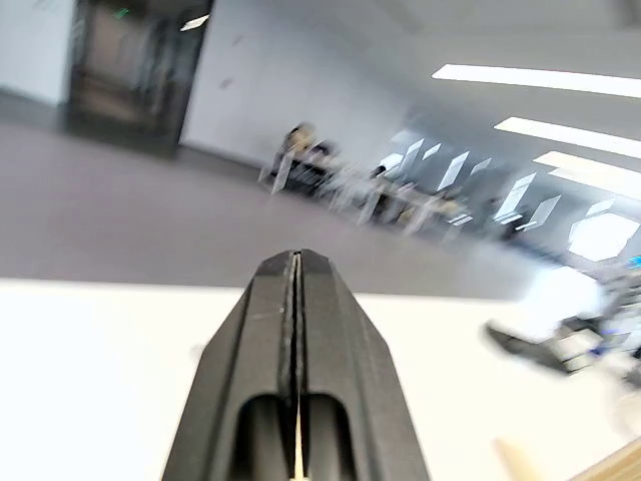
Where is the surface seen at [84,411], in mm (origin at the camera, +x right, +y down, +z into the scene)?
(-195, 136, 257)

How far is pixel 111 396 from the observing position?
27.6 cm

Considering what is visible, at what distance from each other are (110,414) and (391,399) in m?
0.303

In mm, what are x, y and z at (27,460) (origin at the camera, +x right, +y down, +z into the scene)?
(-206, 150, 211)

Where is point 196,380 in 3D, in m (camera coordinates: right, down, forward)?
(-0.023, 0.026, 0.060)

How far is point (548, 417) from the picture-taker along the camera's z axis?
50.8cm

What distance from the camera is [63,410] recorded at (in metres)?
0.250

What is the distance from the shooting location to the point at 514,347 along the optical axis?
2.220ft

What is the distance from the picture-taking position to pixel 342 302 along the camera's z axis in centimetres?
6.8

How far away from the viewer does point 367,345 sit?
0.062 m

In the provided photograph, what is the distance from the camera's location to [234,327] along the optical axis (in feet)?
0.219

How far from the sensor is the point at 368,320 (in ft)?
0.227

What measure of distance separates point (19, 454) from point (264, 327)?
283 millimetres

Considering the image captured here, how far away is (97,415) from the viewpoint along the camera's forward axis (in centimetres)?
25.8
